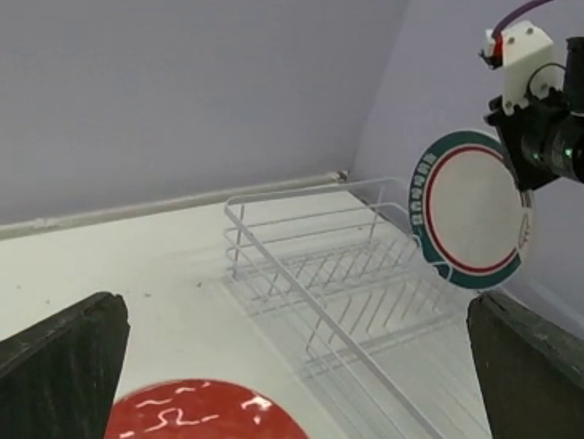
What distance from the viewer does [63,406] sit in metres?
0.12

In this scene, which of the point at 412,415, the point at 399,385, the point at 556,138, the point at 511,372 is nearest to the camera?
the point at 511,372

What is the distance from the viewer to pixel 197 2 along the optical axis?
2.549 feet

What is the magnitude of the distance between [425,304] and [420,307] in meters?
0.01

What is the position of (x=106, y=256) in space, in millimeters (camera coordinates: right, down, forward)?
(-225, 45, 767)

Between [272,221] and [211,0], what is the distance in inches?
12.55

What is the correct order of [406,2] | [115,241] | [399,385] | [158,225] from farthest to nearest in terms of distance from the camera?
1. [406,2]
2. [158,225]
3. [115,241]
4. [399,385]

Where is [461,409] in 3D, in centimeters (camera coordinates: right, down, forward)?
(19.2, 21.5, 69.1)

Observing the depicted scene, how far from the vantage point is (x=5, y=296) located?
2.192ft

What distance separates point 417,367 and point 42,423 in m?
0.67

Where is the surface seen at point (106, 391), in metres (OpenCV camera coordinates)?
(-0.041, 0.038, 0.138)

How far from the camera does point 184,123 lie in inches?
34.28

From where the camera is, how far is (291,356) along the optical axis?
698 millimetres

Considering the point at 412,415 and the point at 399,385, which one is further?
the point at 399,385

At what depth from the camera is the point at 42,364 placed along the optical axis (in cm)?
10.8

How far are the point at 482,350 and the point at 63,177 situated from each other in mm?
746

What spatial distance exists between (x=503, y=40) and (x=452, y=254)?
265 mm

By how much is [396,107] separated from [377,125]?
0.181 ft

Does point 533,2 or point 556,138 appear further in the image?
point 533,2

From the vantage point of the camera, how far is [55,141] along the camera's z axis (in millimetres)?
768

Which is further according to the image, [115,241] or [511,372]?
[115,241]

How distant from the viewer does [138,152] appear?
2.790 ft

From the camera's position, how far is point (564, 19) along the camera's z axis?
2.640 feet
